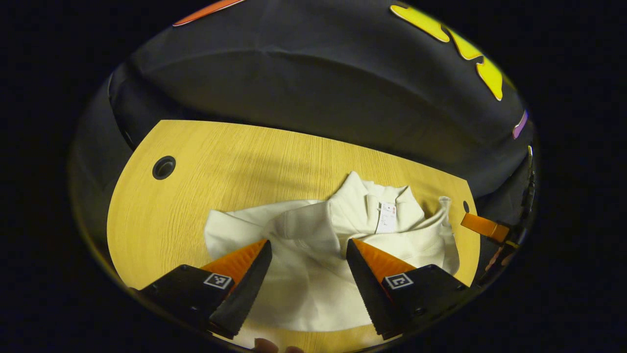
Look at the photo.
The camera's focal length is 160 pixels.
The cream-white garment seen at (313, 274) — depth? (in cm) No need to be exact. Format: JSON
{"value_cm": 14}
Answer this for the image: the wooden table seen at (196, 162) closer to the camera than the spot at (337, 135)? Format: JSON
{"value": true}
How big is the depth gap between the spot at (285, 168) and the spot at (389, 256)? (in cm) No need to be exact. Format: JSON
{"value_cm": 11}
